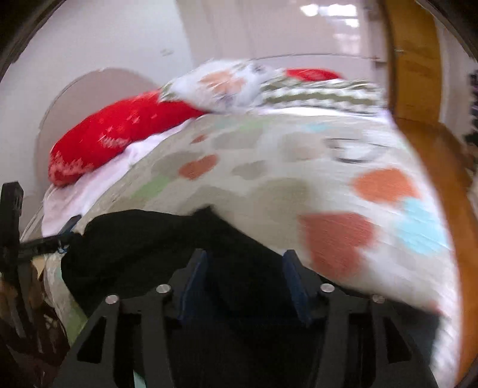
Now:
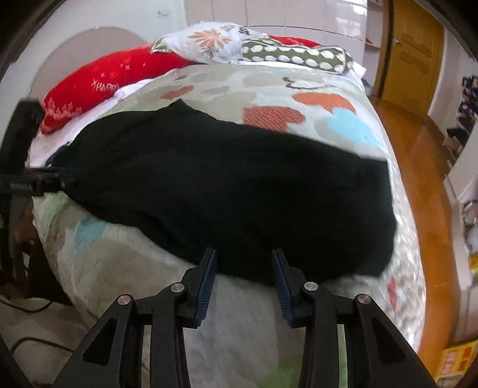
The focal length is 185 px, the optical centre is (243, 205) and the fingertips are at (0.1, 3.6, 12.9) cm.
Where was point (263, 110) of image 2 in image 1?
[325, 223]
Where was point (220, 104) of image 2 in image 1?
[264, 207]
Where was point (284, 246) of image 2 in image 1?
out of view
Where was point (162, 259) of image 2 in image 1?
out of view
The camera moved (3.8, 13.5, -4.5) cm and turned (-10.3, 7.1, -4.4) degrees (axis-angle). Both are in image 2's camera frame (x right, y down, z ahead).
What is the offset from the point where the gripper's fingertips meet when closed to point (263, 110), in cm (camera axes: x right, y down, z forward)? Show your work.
Match in image 1: (325, 223)
Lens distortion: too large to triangulate
Estimated depth ≈ 25.4 cm
Right of the camera ≈ 3.0 cm
Down from the camera ≈ -14.5 cm
From the fingertips = (right, down, depth) - fingertips = (3.0, -14.5, 25.4) - (0.1, 3.6, 12.9) = (2.9, -18.1, 12.5) cm
Between the fingers? no
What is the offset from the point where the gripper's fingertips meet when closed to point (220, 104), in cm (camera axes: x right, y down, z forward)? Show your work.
Match in image 1: (264, 207)
Lens distortion: too large to triangulate
Estimated depth ≈ 28.7 cm
Right of the camera ≈ -4.0 cm
Down from the camera ≈ -17.6 cm
From the fingertips = (right, down, depth) - fingertips = (-4.0, -17.6, 28.7) - (0.1, 3.6, 12.9) = (-4.1, -21.2, 15.8) cm
Between the fingers? no
